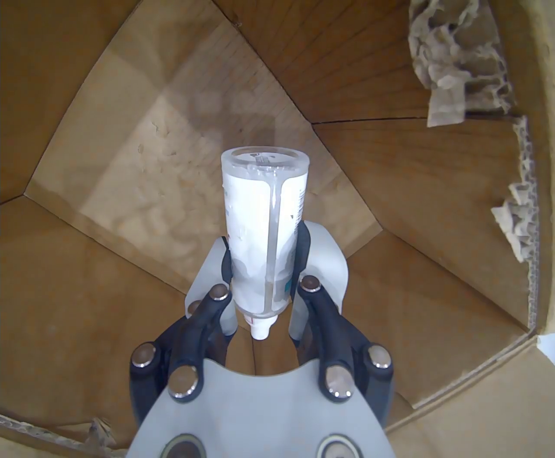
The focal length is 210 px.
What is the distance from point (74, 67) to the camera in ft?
0.382

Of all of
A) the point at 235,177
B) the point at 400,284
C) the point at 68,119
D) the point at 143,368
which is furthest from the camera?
the point at 400,284

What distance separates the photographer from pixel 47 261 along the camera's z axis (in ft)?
0.501

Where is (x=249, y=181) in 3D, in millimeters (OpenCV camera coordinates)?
(-8, -19, 84)

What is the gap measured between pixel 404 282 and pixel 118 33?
0.990 feet

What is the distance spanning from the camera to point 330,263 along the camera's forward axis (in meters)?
0.092

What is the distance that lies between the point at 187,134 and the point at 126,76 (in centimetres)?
5.7

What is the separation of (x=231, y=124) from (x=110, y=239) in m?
0.159

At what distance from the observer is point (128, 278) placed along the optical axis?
20.2cm

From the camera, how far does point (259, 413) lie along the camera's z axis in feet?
0.173

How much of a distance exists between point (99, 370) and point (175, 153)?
166 mm

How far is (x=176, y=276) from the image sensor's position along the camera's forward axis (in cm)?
23.3

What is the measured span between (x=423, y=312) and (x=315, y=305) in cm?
14.6

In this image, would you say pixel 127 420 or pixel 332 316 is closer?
pixel 332 316

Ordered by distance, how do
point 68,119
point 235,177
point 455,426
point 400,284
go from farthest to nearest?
1. point 400,284
2. point 68,119
3. point 455,426
4. point 235,177

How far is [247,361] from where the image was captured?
24.5 centimetres

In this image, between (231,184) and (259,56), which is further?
(259,56)

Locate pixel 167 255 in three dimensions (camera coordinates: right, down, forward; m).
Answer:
(-0.107, 0.028, 0.221)

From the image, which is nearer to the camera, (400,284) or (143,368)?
(143,368)

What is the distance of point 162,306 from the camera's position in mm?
210

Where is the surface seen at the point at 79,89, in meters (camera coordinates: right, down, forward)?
(-0.136, -0.101, 0.139)

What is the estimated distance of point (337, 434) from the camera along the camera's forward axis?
47 millimetres

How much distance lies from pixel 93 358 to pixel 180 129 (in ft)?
0.579
